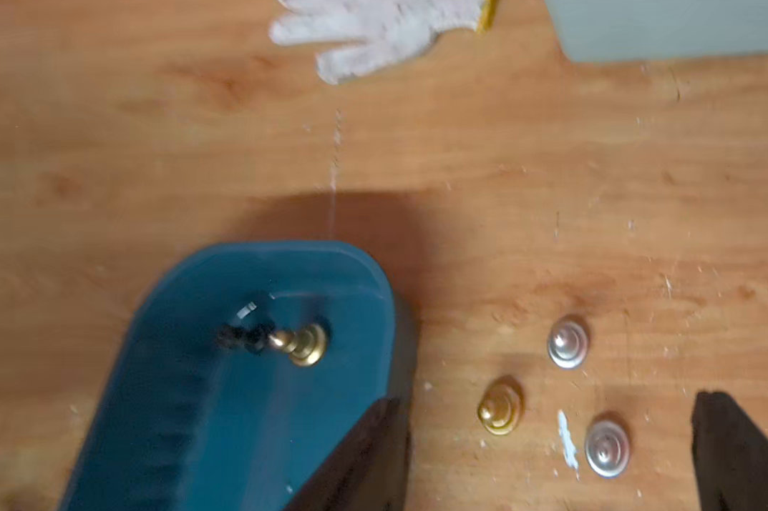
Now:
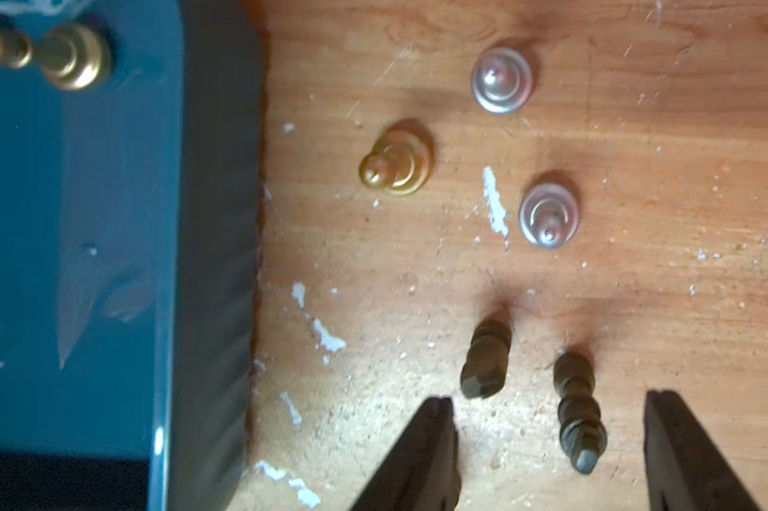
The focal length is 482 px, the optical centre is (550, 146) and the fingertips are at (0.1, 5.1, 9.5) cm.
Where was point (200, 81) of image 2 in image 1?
[397, 352]
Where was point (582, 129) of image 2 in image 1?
[626, 377]
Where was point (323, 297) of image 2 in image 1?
out of view
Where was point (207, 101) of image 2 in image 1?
[398, 364]
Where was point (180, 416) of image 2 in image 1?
out of view
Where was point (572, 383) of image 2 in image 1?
out of view
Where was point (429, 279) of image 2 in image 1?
[520, 510]
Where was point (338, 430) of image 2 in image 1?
out of view
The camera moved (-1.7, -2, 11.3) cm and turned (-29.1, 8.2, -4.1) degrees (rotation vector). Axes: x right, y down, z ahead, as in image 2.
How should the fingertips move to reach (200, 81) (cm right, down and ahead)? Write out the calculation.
Match in image 1: (397, 352)
Lens distortion: small
Corrected for the turn = (397, 352) rotated by (29.1, -8.2, 4.1) degrees = (325, 86)
Parallax in x = 325 - 200 = 125 px
Pixels from centre = 325 - 550 = -225 px
Depth = (focal length * move right - pixels from centre * move ahead) / parallax = (482 * (-1.7) - (-225) * 11.3) / 125 = (-819.4 - (-2542.5)) / 125 = 1723.1 / 125 = 13.8 cm
Right of the camera ~ -10.0 cm
Down from the camera ~ -1.7 cm
Offset = (right, down, depth) - fingertips = (-10.0, -1.7, 13.8) - (0.1, 5.1, 9.5) = (-10.1, -6.8, 4.3) cm
Would closing now pinch that exact spot? no
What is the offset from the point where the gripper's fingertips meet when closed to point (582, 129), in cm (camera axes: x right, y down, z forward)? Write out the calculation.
Match in image 1: (626, 377)
Lens distortion: small
Corrected for the turn = (626, 377) rotated by (29.1, -8.2, 4.1) degrees = (545, 117)
Parallax in x = 545 - 582 = -37 px
Pixels from centre = 545 - 550 = -5 px
Depth = (focal length * move right - pixels from centre * move ahead) / parallax = (482 * (-1.7) - (-5) * 11.3) / (-37) = (-819.4 - (-56.5)) / (-37) = -762.9 / (-37) = 20.6 cm
Right of the camera = (x - centre x) * depth / focal length = (582 - 550) * 20.6 / 482 = 1.4 cm
Down from the camera = (y - centre y) * depth / focal length = (129 - 146) * 20.6 / 482 = -0.7 cm
Offset = (right, down, depth) - fingertips = (1.4, -0.7, 20.6) - (0.1, 5.1, 9.5) = (1.3, -5.8, 11.1) cm
Would closing now pinch that exact spot? no
